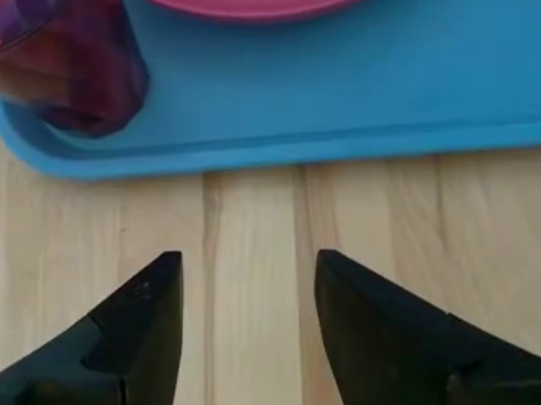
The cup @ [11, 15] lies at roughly 0.234 metres from the camera.
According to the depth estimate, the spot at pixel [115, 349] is 0.063 metres from the camera.
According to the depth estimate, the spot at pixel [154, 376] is 0.075 metres from the camera.
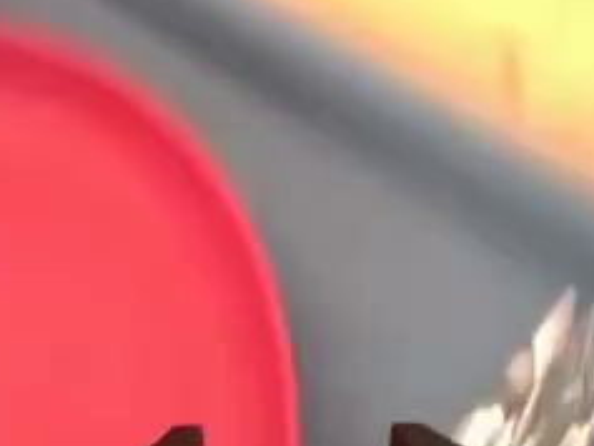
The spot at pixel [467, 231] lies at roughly 0.204 metres from the camera.
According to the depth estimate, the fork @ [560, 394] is 0.186 metres from the camera.
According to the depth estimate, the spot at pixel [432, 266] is 0.203 metres from the camera.
